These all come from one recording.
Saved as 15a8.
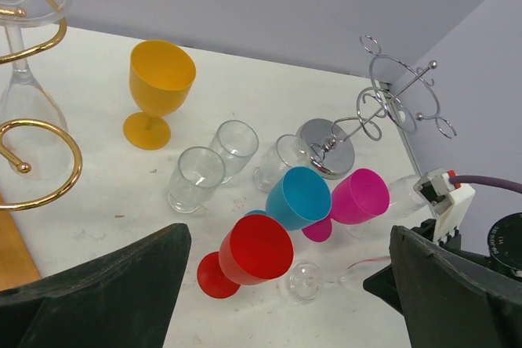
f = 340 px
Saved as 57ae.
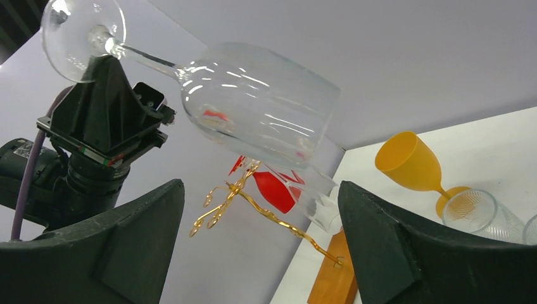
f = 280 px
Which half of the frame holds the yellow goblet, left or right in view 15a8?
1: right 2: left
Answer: 2
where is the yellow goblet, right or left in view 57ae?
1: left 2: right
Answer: 2
